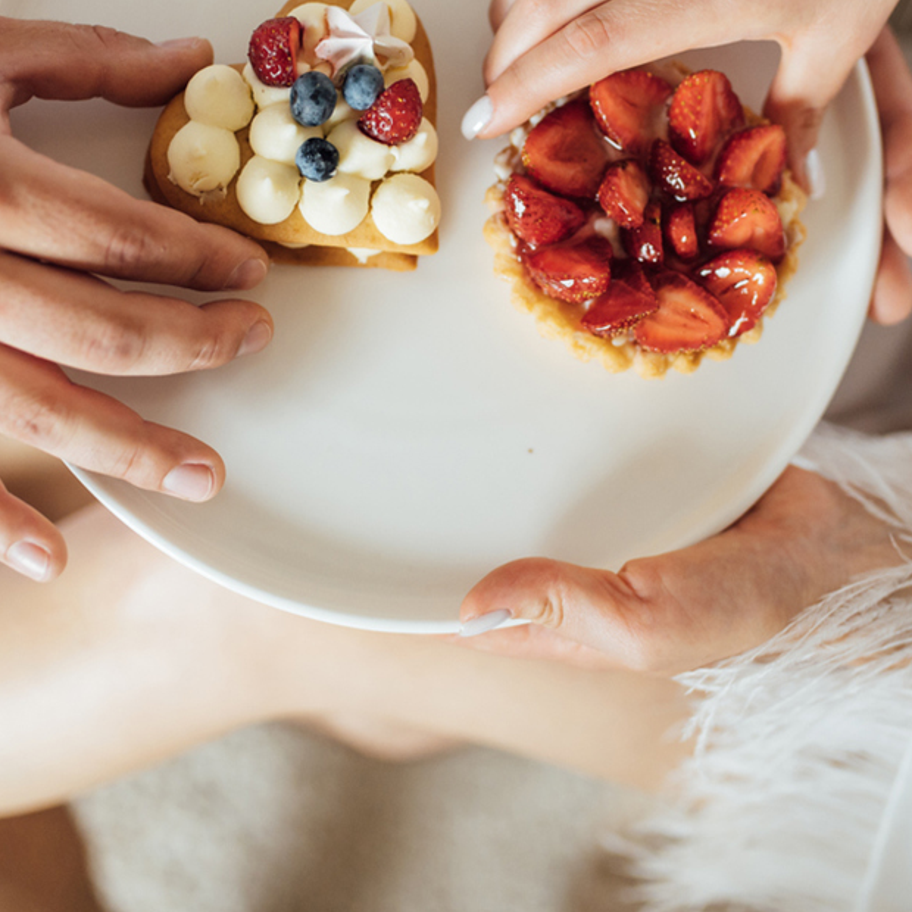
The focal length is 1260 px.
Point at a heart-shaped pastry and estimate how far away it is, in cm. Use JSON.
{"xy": [314, 134], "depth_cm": 35.8}
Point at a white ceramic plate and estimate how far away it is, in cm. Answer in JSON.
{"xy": [434, 347], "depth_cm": 37.2}
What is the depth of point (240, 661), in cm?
42.5
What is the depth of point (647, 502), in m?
0.365
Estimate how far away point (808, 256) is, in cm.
39.1
